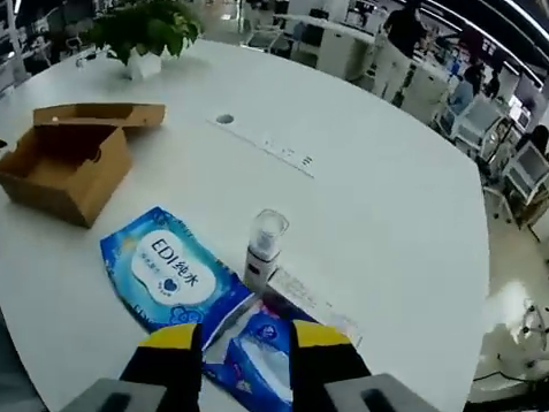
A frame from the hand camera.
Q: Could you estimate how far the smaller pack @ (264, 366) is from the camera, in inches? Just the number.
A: 7.2
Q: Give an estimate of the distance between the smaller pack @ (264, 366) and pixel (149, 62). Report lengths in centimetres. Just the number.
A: 87.0
